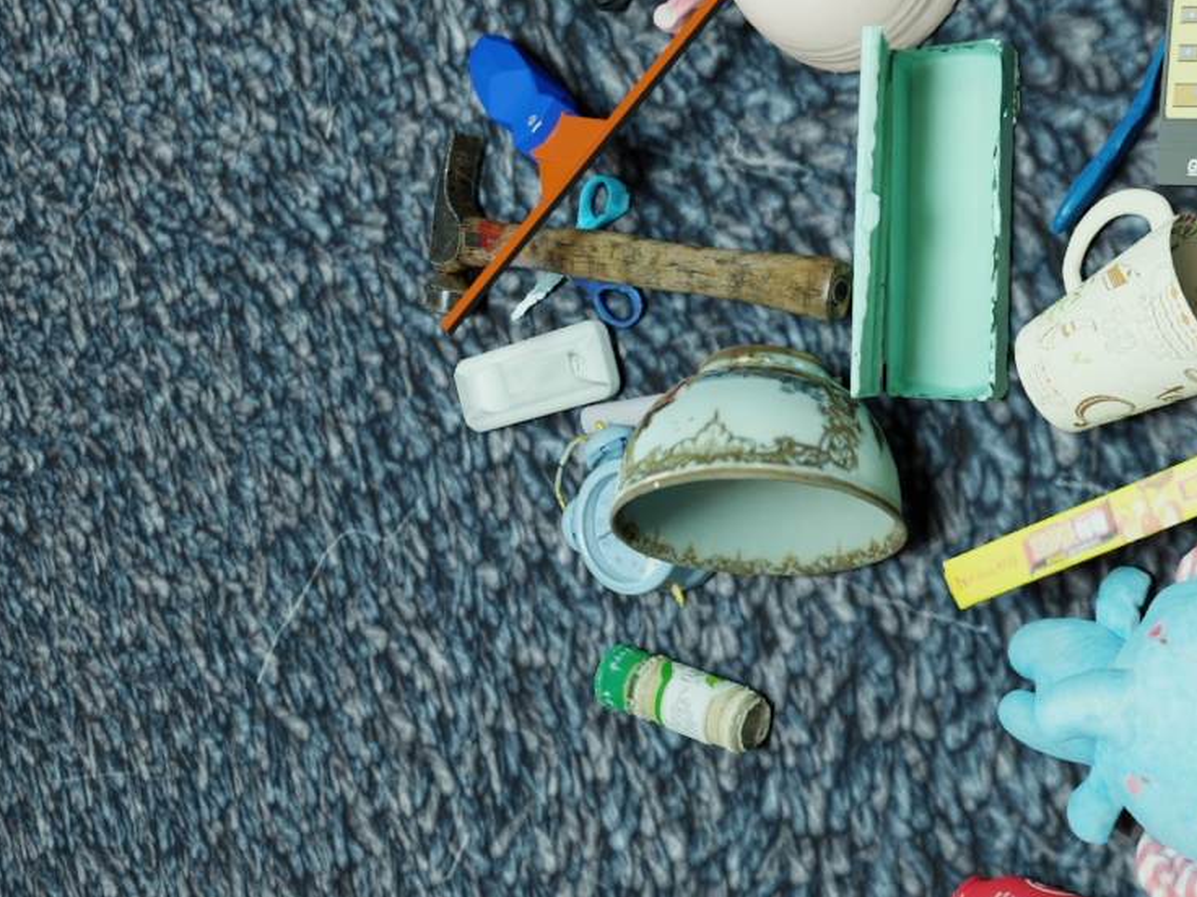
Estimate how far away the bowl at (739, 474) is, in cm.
79.9
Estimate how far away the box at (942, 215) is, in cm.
76.2
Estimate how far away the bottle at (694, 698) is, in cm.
89.7
